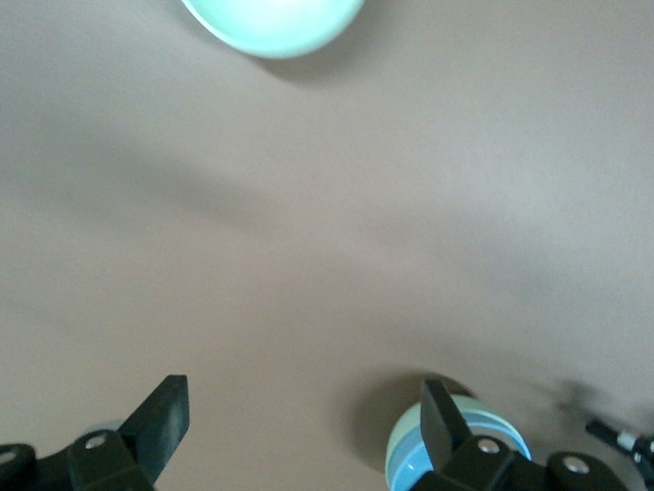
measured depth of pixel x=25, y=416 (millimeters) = 416
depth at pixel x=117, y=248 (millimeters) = 362
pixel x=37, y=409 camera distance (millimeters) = 413
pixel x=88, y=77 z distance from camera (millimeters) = 320
